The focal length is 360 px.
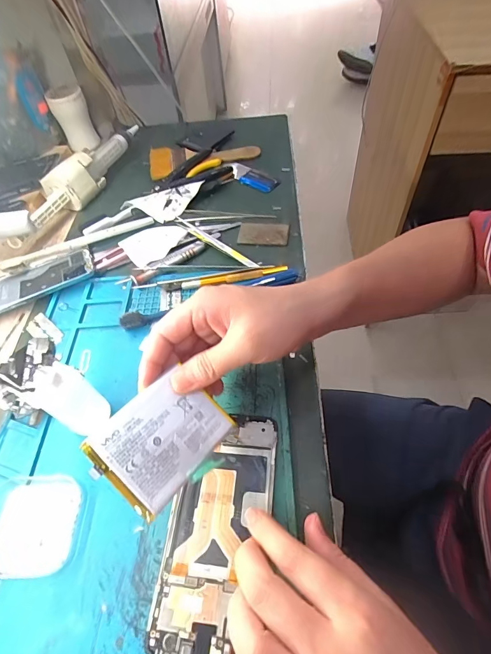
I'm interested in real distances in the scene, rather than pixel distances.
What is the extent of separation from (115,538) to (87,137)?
0.578m

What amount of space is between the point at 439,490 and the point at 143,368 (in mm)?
417

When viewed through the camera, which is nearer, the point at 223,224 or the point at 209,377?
the point at 209,377

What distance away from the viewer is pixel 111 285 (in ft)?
1.327

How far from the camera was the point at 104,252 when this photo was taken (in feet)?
1.433

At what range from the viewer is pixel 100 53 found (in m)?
1.019

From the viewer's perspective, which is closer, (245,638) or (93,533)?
(245,638)

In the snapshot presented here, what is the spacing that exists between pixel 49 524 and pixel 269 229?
360 mm

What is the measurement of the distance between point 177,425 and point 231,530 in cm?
8.5

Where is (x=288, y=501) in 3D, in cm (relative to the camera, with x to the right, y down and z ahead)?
(3.1, 12.6, 25.9)

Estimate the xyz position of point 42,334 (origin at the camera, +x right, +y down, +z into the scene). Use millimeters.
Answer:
(-207, 7, 367)

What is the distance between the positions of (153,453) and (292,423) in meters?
0.119

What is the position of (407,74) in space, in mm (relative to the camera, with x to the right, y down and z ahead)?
(367, -572, 807)

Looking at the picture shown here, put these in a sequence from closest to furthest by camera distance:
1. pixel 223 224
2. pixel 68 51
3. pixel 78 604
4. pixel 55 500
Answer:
1. pixel 78 604
2. pixel 55 500
3. pixel 223 224
4. pixel 68 51

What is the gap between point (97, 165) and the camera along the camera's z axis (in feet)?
1.661

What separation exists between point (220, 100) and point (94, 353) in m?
2.447

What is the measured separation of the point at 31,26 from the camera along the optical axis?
0.509 metres

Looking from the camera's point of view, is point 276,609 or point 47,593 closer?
point 276,609

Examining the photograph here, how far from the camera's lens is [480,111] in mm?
667

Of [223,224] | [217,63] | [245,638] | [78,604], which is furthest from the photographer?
[217,63]

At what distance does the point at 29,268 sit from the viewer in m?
0.432

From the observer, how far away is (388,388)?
1180 mm

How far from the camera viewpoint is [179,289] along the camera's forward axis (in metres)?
0.389
